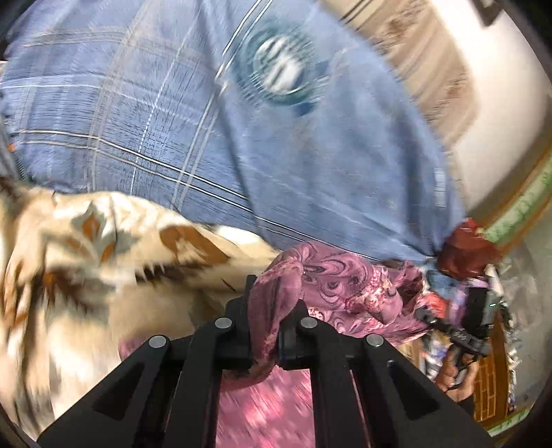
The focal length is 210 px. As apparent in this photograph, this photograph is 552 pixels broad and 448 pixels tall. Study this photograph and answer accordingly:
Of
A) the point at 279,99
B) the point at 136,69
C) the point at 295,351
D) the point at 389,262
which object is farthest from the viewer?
the point at 389,262

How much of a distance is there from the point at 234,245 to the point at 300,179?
0.538 feet

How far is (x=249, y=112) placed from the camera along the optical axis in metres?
0.286

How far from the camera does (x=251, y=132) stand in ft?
0.997

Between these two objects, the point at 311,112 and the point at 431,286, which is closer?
the point at 311,112

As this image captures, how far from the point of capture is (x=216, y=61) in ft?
0.743

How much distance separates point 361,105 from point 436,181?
14.40 inches

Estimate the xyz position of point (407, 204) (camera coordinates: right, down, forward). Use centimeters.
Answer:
(36.5, -5.5, 51.3)

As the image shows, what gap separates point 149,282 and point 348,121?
1.320ft

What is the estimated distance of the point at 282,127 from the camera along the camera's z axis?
31.6 centimetres

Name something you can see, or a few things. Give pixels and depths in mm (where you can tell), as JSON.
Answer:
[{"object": "red cloth", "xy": [467, 251]}, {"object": "small purple-pink patterned garment", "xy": [345, 286]}, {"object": "cream patterned blanket", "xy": [84, 262], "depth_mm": 158}, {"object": "large blue plaid pillow", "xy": [206, 119], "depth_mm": 269}]

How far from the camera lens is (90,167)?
0.732 feet

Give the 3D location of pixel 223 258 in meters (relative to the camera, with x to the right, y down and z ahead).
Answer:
(-0.077, 0.052, 0.310)

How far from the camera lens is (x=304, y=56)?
258mm

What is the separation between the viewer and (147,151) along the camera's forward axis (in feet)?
0.844

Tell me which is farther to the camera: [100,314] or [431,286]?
[431,286]

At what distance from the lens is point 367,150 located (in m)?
0.394

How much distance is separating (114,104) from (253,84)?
8.06 inches
